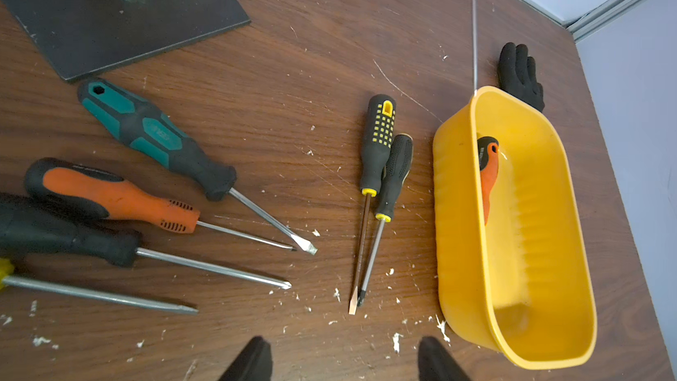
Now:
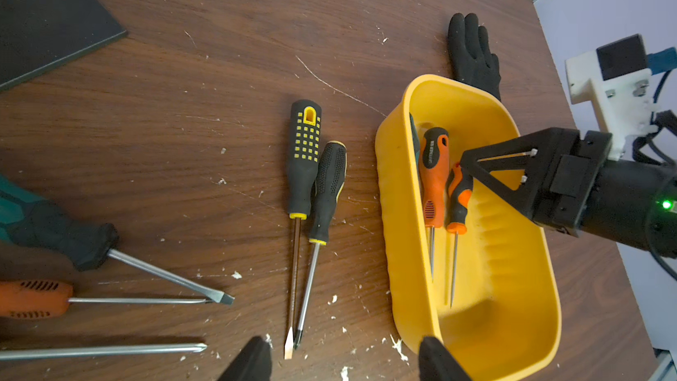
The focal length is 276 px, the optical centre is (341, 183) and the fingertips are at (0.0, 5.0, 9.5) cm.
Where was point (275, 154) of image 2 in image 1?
[352, 138]
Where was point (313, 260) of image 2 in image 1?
[378, 233]
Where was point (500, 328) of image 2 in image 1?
[534, 329]
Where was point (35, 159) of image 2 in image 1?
[179, 108]
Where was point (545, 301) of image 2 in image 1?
[581, 308]
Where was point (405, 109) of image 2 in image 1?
[471, 111]
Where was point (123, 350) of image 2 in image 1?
[232, 273]
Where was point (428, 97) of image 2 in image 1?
[488, 106]
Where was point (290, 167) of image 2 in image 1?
[367, 149]
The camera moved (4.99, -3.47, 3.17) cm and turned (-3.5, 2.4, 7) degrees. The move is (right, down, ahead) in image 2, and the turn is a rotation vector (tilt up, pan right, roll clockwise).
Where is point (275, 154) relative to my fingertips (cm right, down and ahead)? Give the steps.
In image 1: (352, 138)
Lens distortion: small
With the camera's turn undone = (352, 138) rotated by (3.5, -2.4, -7) degrees = (334, 120)
Disparity in x = 334 - 275 = 59 px
Pixels from centre = 334 - 341 = -7 px
Depth = (focal length * move right - pixels from centre * move ahead) / disparity = (276 * 4.99 - (-7) * 3.17) / 59 = (1377.24 - (-22.19)) / 59 = 1399.43 / 59 = 23.7 cm
Right of the camera ≈ -5.7 cm
Down from the camera ≈ -2.3 cm
From the fingertips = (right, down, depth) - fingertips = (-5.7, -2.3, 23.7) - (0.0, 5.0, 9.5) = (-5.7, -7.3, 14.2) cm
If I closed now, would that point be between the fingertips? no
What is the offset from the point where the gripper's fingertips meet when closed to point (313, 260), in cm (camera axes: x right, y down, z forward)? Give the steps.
In image 1: (378, 233)
Lens distortion: small
With the camera's turn undone = (378, 233) rotated by (3.5, -2.4, -7) degrees = (371, 211)
Disparity in x = 371 - 313 = 58 px
Pixels from centre = 371 - 341 = 30 px
Depth = (focal length * move right - pixels from centre * move ahead) / disparity = (276 * 4.99 - 30 * 3.17) / 58 = (1377.24 - 95.1) / 58 = 1282.14 / 58 = 22.1 cm
Right of the camera ≈ -2.3 cm
Down from the camera ≈ 5.7 cm
From the fingertips = (right, down, depth) - fingertips = (-2.3, 5.7, 22.1) - (0.0, 5.0, 9.5) = (-2.3, 0.7, 12.6) cm
If I closed now, would that point be between the fingertips? no
